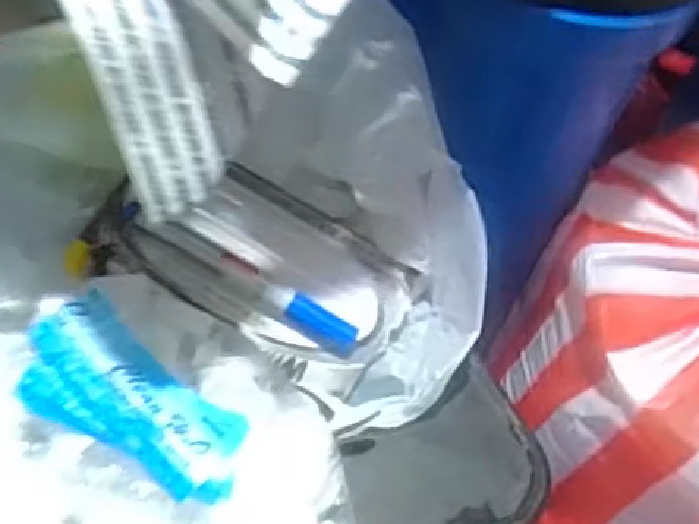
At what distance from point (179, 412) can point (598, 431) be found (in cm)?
22.7

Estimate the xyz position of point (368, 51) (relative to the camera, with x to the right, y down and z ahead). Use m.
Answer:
(0.007, -0.106, 0.474)

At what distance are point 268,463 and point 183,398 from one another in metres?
0.06

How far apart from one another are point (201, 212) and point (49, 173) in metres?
0.08

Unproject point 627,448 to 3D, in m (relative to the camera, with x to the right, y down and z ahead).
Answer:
(0.138, 0.096, 0.493)

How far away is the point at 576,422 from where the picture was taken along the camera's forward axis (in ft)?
1.68

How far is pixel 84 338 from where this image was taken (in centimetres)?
39.5

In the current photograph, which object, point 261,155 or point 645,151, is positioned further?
point 645,151

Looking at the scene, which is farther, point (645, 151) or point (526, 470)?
point (645, 151)

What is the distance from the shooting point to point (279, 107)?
0.51 metres

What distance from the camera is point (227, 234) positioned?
1.580 feet

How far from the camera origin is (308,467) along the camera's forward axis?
1.454 feet

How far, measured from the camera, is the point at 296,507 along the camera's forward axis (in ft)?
1.40

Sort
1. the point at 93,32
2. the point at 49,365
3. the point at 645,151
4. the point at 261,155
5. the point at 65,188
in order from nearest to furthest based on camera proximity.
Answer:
the point at 93,32 < the point at 49,365 < the point at 65,188 < the point at 261,155 < the point at 645,151

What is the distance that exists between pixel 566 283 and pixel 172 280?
0.739 feet

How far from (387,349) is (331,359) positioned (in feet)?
0.13

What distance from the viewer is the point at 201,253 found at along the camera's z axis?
47.1 cm

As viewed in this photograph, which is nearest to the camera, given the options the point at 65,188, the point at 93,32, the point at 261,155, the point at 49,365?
the point at 93,32

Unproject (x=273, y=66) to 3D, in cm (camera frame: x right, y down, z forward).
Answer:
(-2.8, -6.8, 32.2)

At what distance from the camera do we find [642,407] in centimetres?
47.4

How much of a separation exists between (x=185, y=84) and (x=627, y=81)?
260mm

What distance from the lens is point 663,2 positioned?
1.509ft
